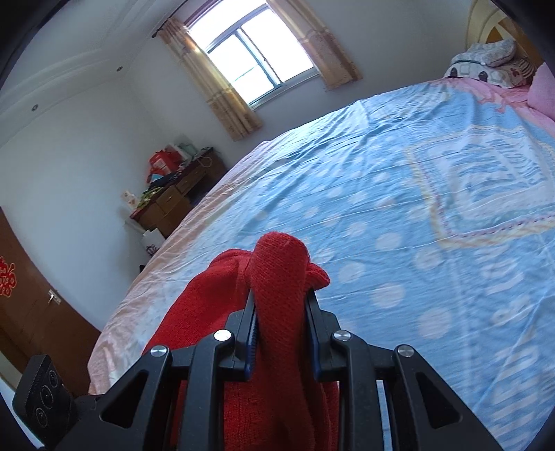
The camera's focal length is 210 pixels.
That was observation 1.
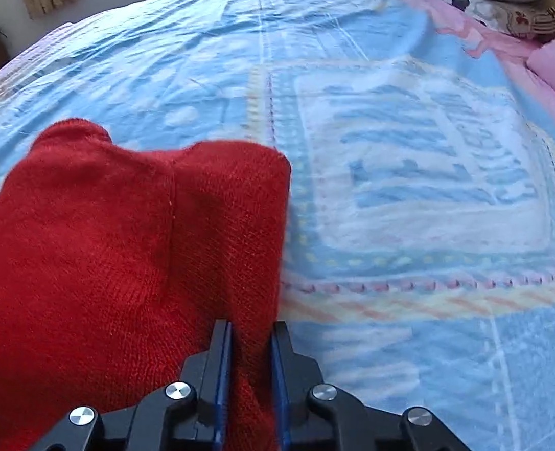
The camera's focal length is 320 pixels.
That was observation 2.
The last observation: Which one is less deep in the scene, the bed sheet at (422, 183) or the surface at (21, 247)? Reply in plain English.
The surface at (21, 247) is closest.

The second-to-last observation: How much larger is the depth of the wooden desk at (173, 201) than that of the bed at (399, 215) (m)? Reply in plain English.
It's 1.621 m farther away.

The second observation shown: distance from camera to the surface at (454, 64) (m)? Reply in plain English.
Maybe 0.337 m.

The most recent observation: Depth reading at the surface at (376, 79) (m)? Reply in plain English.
It's roughly 0.291 m from the lens.

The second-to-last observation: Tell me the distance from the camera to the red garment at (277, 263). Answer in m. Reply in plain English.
Somewhere near 0.101 m.

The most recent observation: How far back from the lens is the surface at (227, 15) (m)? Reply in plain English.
It's roughly 0.502 m from the lens.

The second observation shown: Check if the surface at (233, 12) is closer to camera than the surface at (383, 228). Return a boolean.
false

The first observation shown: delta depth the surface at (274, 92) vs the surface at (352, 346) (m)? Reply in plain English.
by 1.758 m

